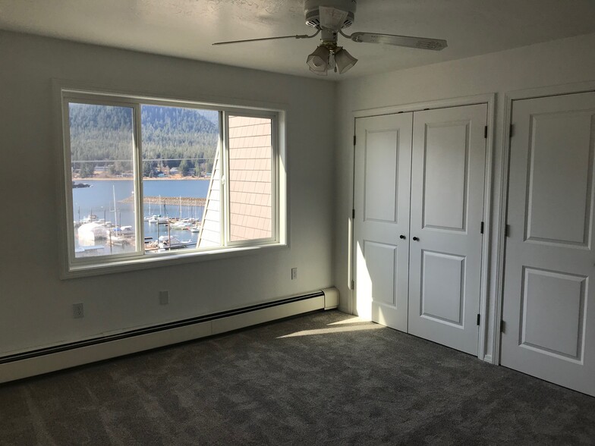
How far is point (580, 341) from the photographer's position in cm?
329

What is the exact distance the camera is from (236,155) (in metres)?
4.55

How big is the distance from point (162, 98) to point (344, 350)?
8.57ft

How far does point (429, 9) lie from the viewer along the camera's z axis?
2701 millimetres

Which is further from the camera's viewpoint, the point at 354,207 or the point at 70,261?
the point at 354,207

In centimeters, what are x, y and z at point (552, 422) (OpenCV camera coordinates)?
(157, 123, 290)

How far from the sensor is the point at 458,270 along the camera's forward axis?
158 inches

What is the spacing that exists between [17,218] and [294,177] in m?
2.49

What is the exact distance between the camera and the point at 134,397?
10.4 feet

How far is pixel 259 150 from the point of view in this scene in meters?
4.71

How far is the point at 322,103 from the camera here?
497 cm

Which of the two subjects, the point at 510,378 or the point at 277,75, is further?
the point at 277,75

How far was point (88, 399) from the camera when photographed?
10.3 feet

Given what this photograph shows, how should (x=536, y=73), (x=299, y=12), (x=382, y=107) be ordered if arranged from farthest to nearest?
(x=382, y=107)
(x=536, y=73)
(x=299, y=12)

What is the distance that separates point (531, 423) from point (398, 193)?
2.22 meters

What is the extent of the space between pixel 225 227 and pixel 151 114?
123cm

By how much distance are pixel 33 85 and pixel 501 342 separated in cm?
398

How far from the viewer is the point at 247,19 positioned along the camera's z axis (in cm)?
290

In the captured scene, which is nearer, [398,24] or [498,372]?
[398,24]

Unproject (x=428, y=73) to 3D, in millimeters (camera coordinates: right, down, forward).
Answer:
(1139, -1297, 4109)

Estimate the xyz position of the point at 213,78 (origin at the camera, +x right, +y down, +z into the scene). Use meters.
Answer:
(-0.74, -1.28, 4.18)

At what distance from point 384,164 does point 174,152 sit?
1961 millimetres

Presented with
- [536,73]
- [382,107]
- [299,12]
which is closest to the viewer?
[299,12]
